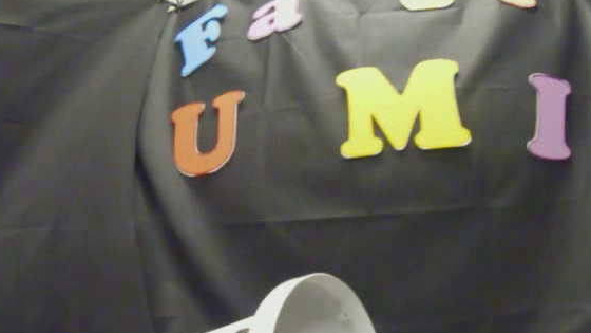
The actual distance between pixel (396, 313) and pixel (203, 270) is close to 72.3 cm.
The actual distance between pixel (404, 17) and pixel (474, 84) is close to 43.1 cm.
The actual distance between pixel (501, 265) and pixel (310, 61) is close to 105.0 cm.
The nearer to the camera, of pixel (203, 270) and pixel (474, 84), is pixel (474, 84).
